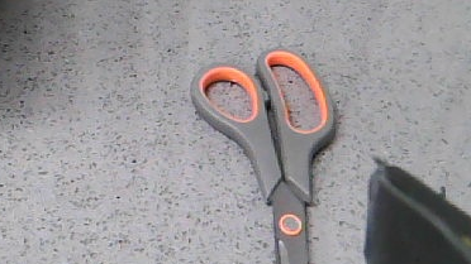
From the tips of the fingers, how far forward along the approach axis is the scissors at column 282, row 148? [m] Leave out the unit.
0.184
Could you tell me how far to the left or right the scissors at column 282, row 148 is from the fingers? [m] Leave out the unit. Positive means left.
-0.059
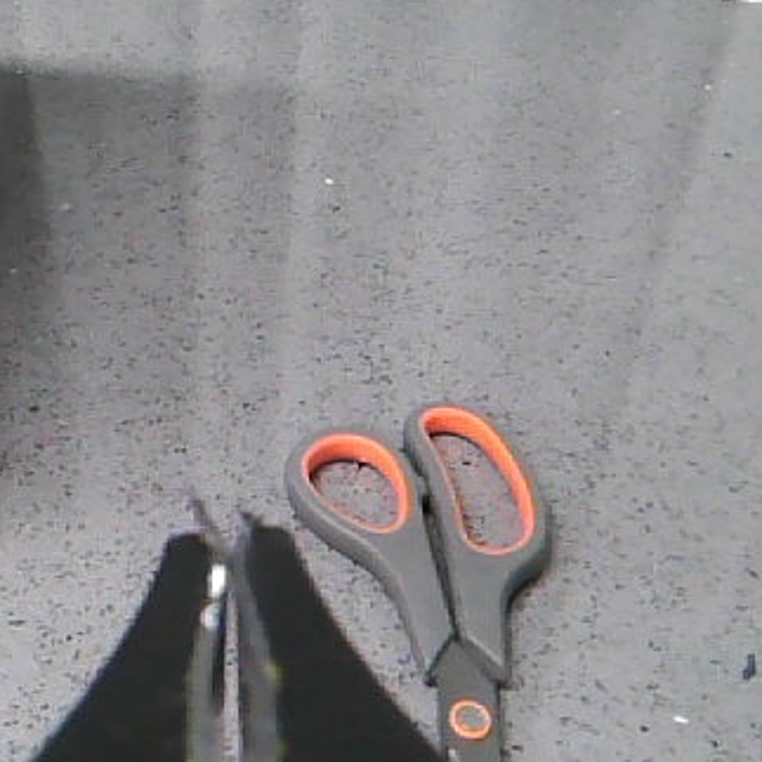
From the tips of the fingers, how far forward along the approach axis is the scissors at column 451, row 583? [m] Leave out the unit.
0.181
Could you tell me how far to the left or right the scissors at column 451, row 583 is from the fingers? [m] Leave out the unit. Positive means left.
-0.066
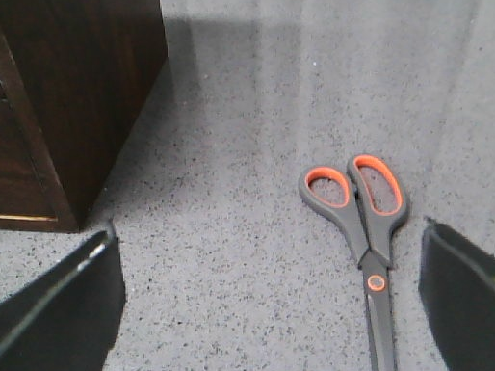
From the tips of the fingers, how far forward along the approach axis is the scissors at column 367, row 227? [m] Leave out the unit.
0.182
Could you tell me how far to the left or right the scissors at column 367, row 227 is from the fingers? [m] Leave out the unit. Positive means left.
-0.067
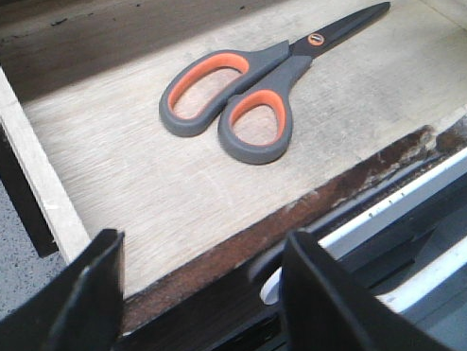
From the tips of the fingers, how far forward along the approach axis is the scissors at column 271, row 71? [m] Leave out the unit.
0.180
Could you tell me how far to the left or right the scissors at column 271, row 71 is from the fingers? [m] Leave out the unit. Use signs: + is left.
-0.043
